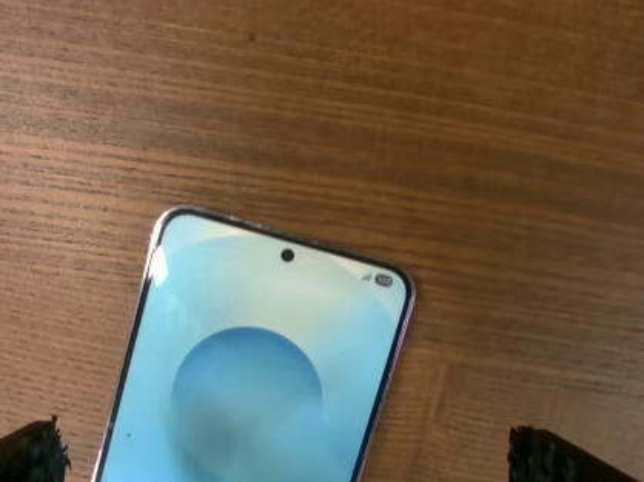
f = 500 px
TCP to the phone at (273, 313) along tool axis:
1.8 in
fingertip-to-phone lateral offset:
left: 0.2 in
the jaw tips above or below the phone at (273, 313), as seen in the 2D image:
below
